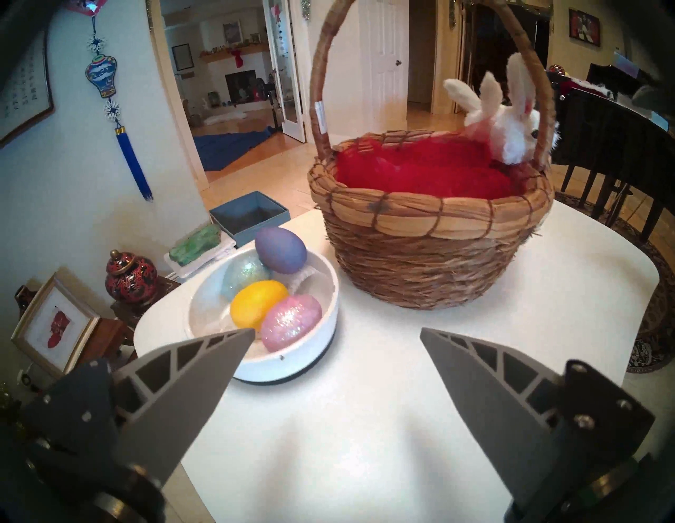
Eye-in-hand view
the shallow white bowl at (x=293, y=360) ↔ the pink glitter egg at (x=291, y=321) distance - 3 cm
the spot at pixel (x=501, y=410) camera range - 6 cm
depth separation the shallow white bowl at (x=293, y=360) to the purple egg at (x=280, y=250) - 4 cm
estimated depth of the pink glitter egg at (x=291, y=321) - 20 cm
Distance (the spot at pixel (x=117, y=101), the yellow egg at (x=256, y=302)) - 122 cm
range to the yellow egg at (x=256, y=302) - 21 cm
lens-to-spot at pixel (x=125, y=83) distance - 81 cm
